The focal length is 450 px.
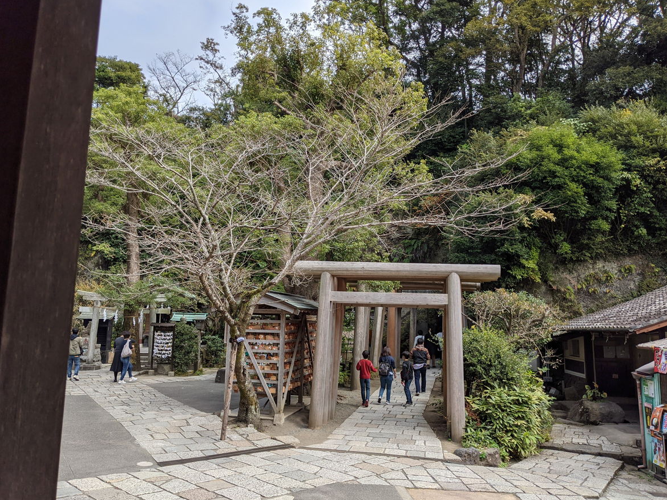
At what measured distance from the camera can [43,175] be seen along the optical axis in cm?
103

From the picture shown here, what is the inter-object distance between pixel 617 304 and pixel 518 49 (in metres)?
14.6

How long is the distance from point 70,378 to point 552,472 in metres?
13.0

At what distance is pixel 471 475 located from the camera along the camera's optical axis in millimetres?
6334

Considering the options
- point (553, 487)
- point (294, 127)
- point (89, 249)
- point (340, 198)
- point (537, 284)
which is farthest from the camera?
point (89, 249)

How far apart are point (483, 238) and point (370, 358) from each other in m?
6.61

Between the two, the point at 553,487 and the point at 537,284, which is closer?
the point at 553,487

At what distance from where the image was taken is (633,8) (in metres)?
21.9

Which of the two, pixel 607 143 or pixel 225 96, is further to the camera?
pixel 225 96

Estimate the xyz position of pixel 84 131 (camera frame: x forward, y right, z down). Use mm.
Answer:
(1135, -634, -302)

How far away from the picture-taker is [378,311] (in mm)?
16583

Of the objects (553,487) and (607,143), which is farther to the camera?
(607,143)

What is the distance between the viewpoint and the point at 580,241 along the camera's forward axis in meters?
17.9

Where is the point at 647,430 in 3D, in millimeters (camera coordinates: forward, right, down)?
(7570, 5316, 3063)

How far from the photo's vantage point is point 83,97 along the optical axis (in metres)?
1.14

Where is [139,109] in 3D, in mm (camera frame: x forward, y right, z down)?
(16780, -7300, -5284)

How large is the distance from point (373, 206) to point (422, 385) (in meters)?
7.04

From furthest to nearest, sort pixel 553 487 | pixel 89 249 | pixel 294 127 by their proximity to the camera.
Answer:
pixel 89 249, pixel 294 127, pixel 553 487

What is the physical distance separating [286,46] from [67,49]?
18.0 meters

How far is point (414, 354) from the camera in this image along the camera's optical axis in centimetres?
1255

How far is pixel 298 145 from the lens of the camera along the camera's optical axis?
1195 cm

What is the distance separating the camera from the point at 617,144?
18.4 m

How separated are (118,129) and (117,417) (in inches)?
219
